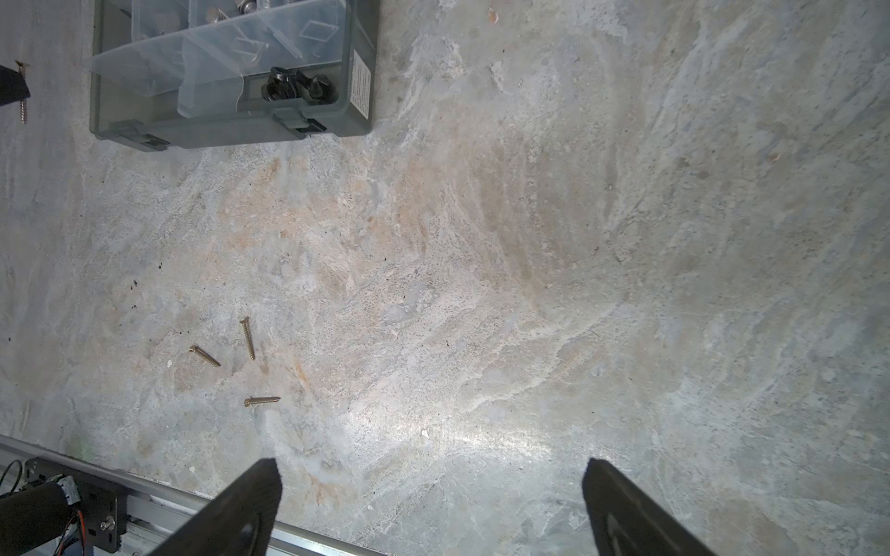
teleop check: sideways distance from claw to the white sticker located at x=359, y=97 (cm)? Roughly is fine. left 5 cm
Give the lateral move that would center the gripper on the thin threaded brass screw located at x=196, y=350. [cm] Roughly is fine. left 25 cm
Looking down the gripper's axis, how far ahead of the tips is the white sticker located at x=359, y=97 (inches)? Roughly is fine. roughly 8 in
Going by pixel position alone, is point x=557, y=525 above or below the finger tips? below
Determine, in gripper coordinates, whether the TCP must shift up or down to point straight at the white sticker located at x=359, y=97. up
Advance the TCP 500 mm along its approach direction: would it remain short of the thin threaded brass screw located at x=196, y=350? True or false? false
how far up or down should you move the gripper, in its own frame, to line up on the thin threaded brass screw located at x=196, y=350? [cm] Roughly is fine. down 11 cm
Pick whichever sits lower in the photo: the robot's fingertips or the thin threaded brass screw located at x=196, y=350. the robot's fingertips
